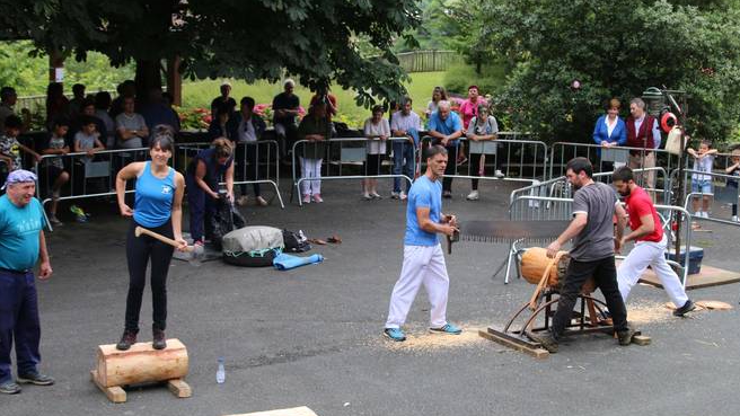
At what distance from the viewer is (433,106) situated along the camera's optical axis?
20111 mm

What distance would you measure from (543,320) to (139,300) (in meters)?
4.46

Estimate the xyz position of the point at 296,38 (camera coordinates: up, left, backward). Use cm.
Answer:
(249, 109, -1558)

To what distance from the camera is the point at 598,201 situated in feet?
32.9

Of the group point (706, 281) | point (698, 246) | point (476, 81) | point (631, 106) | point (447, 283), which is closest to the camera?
point (447, 283)

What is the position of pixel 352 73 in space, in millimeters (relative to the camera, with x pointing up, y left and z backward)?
(2130, 278, -16831)

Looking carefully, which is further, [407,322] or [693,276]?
[693,276]

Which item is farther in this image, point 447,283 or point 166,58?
point 166,58

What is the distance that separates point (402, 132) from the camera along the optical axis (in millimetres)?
19588

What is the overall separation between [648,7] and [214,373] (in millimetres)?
13665

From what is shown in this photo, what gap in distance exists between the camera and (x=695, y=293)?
41.6 feet

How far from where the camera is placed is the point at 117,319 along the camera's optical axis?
1099 centimetres

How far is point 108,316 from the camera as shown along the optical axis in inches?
438

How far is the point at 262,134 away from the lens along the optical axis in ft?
64.5

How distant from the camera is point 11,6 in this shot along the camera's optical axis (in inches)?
539

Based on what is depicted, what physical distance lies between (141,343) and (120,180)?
154 centimetres

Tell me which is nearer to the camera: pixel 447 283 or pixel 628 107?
pixel 447 283

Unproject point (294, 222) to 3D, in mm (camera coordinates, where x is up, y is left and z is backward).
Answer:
(-235, 1201, -16973)

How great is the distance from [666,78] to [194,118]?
10.1 meters

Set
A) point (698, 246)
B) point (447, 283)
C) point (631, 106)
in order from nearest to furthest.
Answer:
point (447, 283)
point (698, 246)
point (631, 106)

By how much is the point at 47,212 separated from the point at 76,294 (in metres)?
4.66

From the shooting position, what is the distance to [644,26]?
1962 centimetres

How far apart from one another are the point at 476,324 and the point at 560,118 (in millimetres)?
9935
